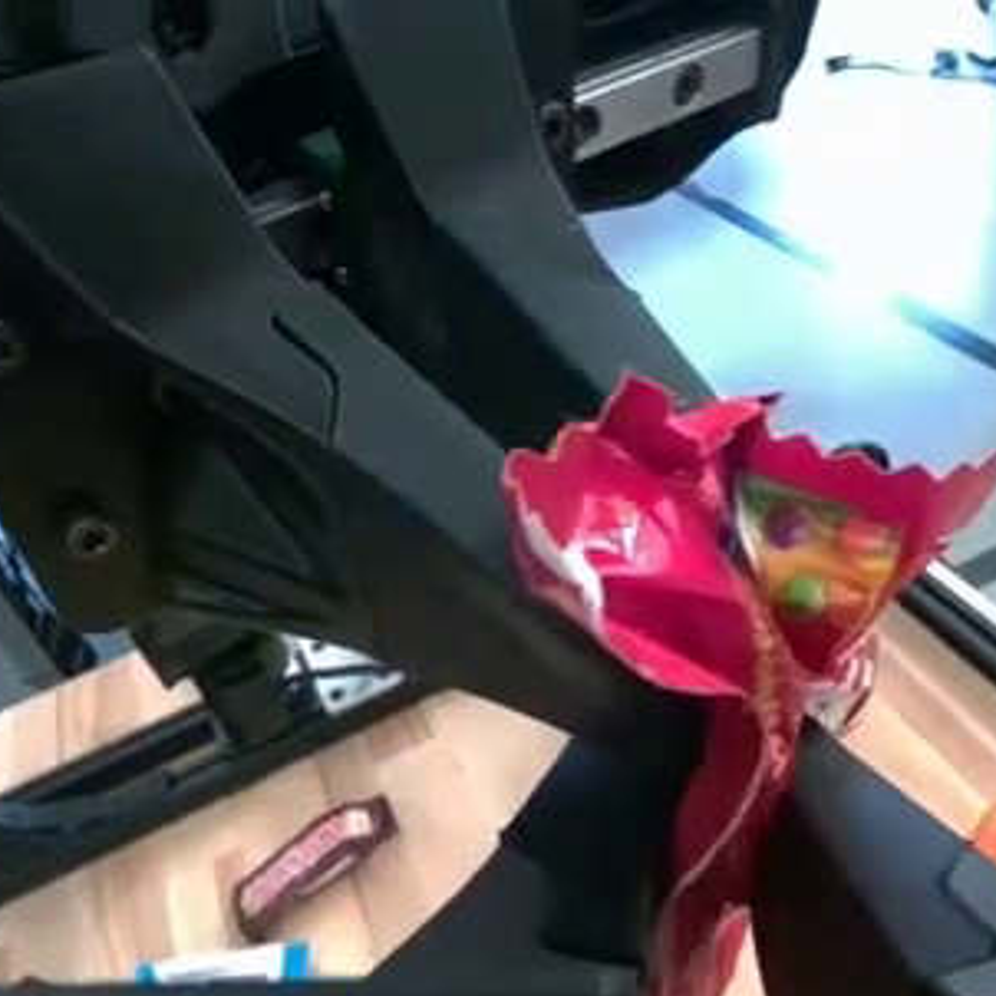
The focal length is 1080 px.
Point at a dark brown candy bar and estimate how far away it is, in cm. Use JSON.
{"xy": [354, 826], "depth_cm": 58.1}
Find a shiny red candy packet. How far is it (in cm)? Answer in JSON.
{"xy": [720, 542], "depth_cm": 8.5}
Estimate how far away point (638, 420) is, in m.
0.087
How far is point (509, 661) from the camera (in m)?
0.094
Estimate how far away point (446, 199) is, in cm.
10.4
